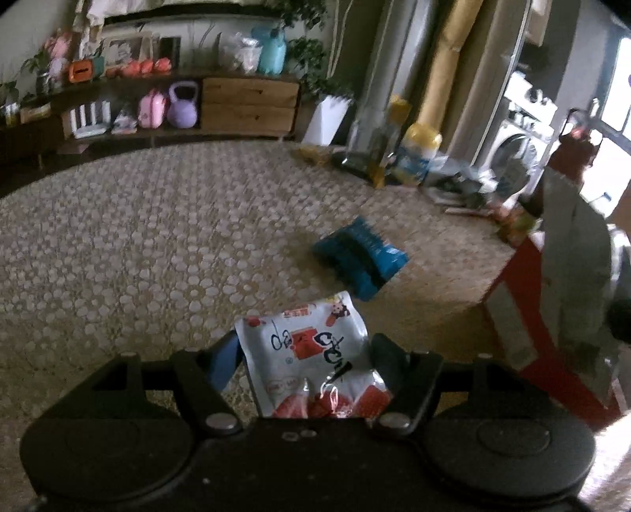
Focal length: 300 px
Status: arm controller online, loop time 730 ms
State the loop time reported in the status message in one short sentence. The reported loop time is 730 ms.
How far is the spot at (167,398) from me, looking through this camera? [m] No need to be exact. Somewhere near 0.18 meters.
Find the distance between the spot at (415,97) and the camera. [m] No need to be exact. Estimated at 1.36 meters.
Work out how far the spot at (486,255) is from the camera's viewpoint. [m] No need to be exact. It's 0.41 meters away.
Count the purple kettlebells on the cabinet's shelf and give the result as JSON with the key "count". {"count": 1}
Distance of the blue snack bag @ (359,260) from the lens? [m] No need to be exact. It's about 0.30 meters away.
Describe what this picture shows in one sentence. A black gripper is at a white and red packet on a patterned floor, with a blue packet just beyond it, a red and white object on the right, and a low wooden cabinet in the background.
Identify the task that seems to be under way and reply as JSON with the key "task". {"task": "picking up snack packets from the floor"}
